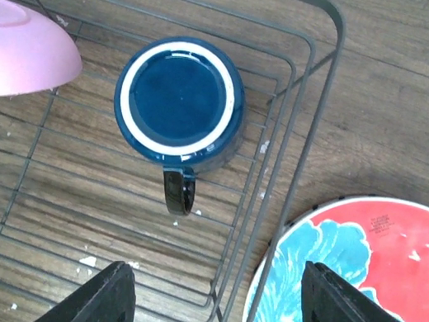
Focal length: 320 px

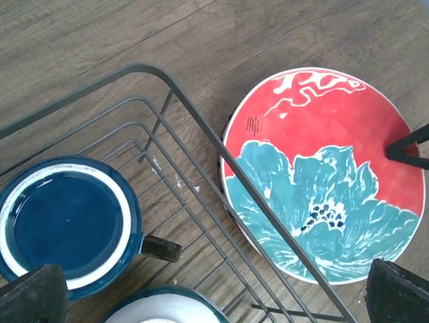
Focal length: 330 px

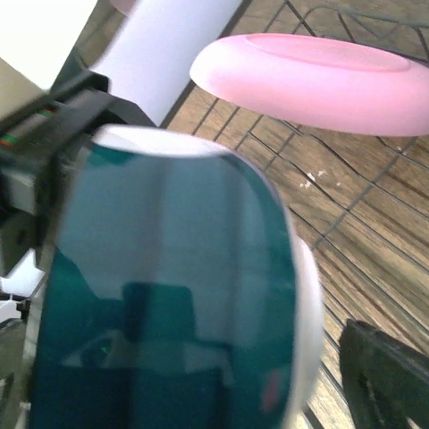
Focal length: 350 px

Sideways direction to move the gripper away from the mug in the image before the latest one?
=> right
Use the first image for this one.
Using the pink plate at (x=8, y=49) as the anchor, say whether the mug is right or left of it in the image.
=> right
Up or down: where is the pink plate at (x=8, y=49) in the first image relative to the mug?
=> up
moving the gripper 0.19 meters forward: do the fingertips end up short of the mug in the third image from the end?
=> No.
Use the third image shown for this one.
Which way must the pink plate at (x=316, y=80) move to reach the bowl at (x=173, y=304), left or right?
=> left
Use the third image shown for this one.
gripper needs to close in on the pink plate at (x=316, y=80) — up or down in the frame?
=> up
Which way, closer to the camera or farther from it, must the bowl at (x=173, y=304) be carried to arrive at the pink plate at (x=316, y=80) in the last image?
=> farther
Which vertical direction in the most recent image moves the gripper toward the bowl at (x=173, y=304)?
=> up
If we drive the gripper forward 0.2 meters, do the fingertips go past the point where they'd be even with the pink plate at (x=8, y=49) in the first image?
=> Yes.
